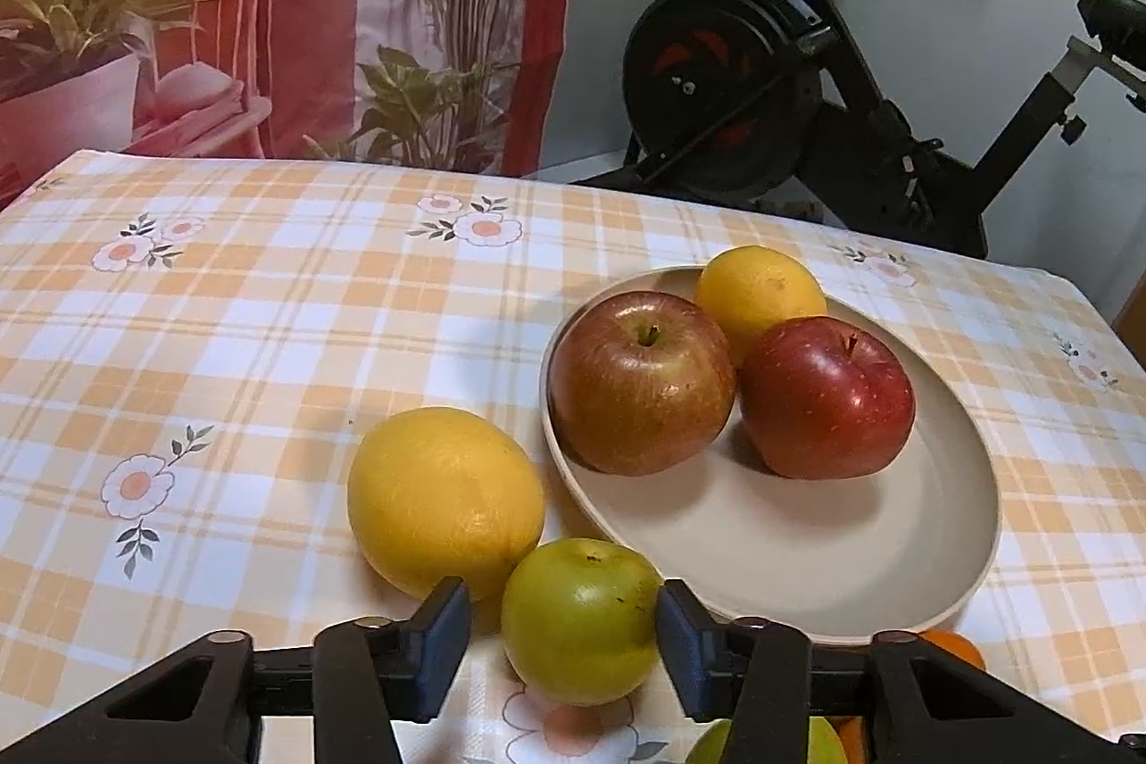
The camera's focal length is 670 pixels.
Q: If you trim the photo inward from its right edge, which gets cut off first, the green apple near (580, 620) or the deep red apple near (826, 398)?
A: the deep red apple
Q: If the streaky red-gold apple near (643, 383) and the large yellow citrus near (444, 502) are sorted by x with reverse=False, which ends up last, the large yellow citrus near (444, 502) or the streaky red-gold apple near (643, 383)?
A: the streaky red-gold apple
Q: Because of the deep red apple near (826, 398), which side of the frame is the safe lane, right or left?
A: left
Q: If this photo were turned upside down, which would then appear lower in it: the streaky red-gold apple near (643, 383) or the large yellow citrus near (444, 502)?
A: the streaky red-gold apple
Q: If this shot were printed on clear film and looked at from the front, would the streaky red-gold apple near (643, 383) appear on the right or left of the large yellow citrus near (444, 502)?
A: right
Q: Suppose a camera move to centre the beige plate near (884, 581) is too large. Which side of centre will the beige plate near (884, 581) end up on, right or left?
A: left
